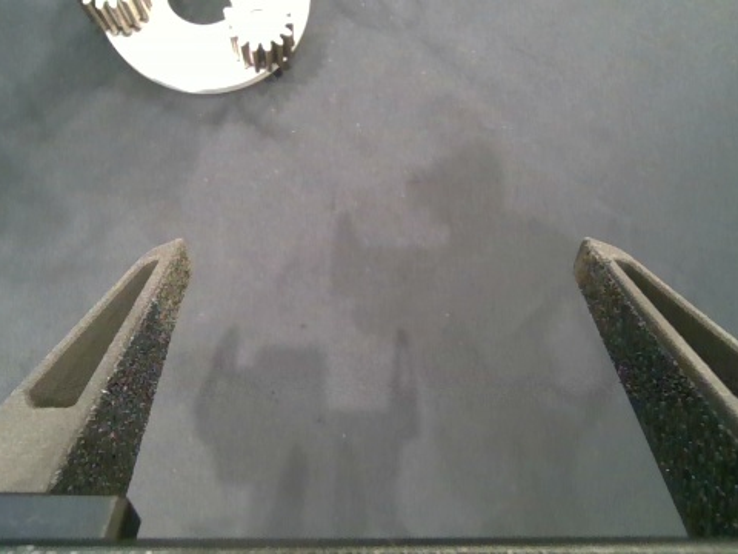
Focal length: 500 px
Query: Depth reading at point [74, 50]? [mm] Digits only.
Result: 311
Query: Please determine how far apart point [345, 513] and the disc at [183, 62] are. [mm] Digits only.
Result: 298
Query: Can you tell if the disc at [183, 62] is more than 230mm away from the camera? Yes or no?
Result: yes
